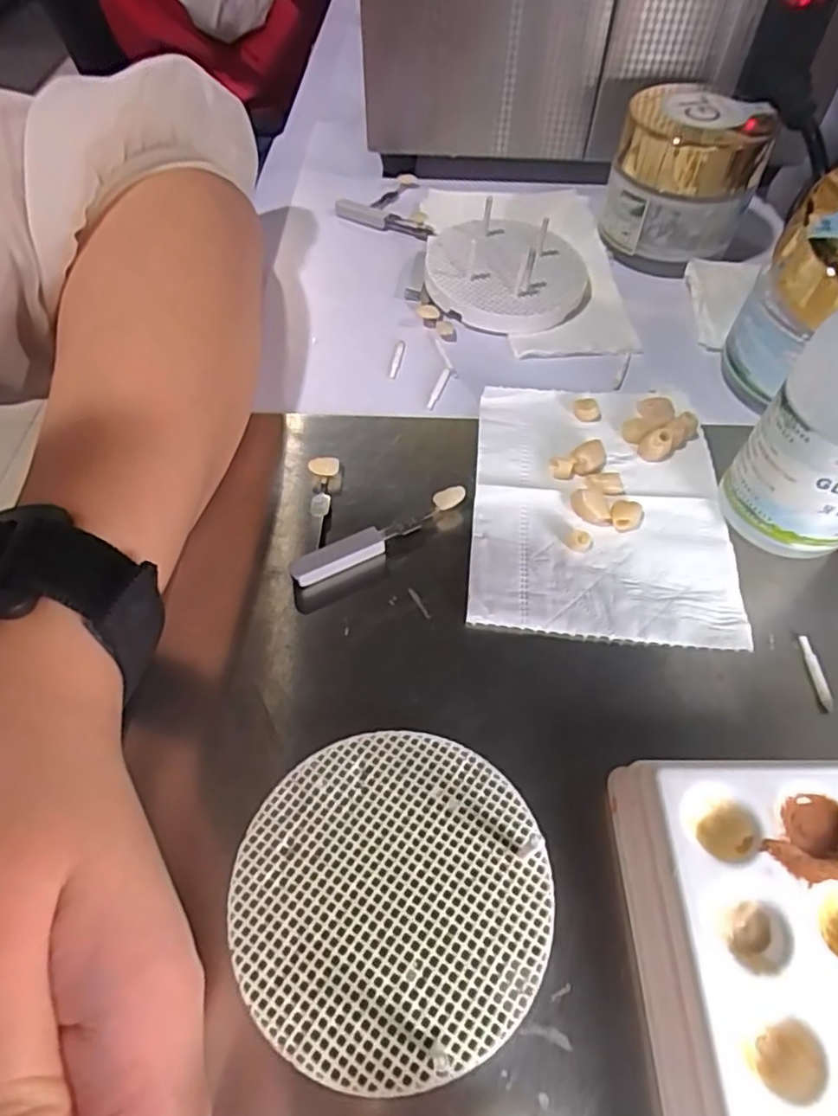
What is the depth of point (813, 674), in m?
0.194
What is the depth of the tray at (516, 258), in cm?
30.4
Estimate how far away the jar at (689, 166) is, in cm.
31.1
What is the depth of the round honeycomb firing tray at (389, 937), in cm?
15.7
